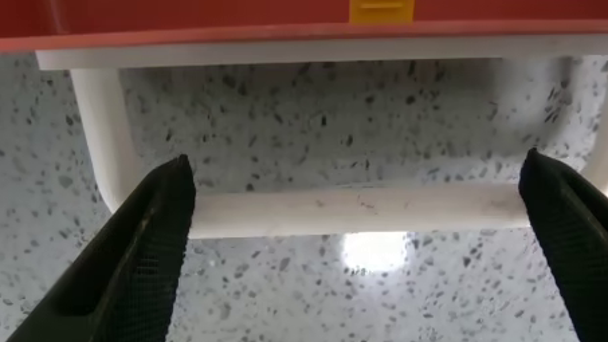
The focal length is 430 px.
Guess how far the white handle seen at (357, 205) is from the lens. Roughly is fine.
approx. 5 in

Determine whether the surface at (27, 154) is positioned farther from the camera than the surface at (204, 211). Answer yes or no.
yes

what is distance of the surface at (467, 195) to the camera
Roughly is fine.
approx. 5 in

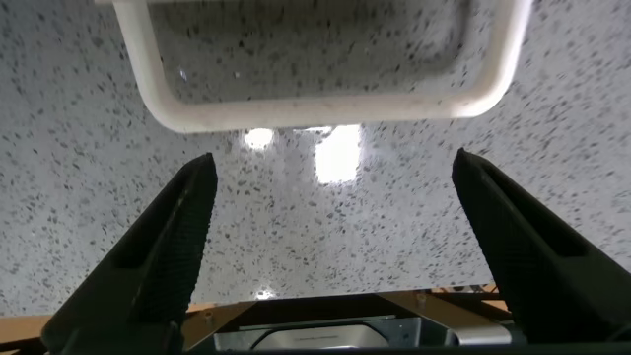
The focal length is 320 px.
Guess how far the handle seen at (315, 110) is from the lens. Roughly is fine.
approx. 5 in

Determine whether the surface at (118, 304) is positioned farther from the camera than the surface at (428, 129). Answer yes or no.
no

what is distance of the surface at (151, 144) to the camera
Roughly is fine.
approx. 7 in

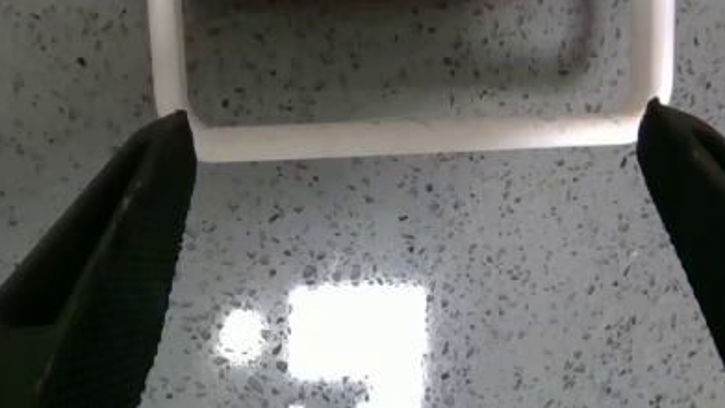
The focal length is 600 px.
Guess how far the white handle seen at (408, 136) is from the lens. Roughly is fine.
approx. 7 in

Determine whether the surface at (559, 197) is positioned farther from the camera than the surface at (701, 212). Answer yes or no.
yes

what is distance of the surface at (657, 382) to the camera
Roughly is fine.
approx. 10 in

